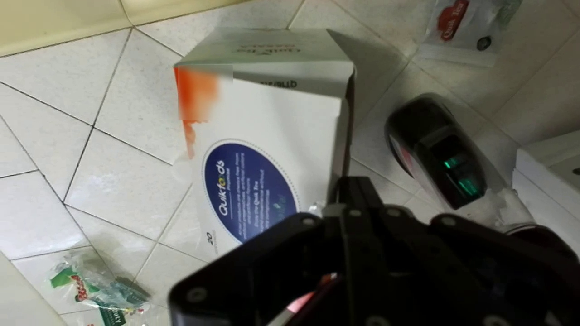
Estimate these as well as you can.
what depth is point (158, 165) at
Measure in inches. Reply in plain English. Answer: From the viewpoint of this photo, point (158, 165) is 14 inches away.
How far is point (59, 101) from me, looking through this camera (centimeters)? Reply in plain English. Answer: The distance from the camera to point (59, 101) is 31 centimeters.
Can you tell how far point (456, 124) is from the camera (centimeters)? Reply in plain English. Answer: Along the camera's viewing axis, point (456, 124) is 26 centimeters out.
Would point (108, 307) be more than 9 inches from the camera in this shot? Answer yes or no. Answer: Yes.
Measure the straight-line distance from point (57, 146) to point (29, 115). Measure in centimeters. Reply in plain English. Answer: In the real scene, point (57, 146) and point (29, 115) are separated by 4 centimeters, point to point.
